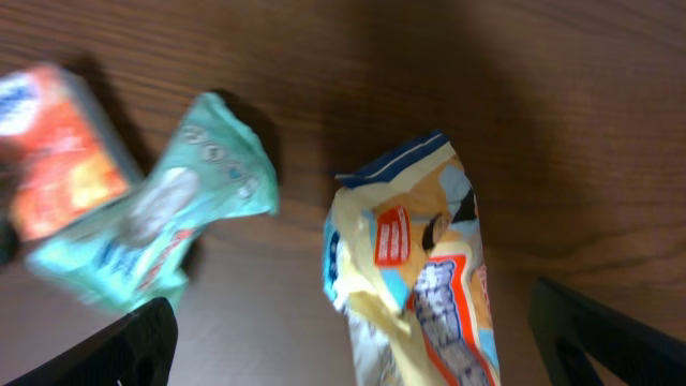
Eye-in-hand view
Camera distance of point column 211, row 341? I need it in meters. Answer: 0.211 m
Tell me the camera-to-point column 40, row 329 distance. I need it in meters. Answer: 0.194 m
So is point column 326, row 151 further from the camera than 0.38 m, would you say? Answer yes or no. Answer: no
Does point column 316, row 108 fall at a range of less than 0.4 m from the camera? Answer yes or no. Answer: yes
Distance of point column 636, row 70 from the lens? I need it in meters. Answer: 0.276 m
